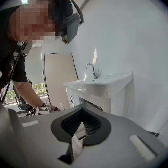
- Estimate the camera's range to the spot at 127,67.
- 0.405 meters
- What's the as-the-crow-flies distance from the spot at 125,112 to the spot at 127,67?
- 0.552 meters
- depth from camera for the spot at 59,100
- 1.177 meters
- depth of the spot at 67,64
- 1.405 meters
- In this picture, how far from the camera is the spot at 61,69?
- 1.315 meters
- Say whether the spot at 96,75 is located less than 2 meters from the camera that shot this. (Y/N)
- Y
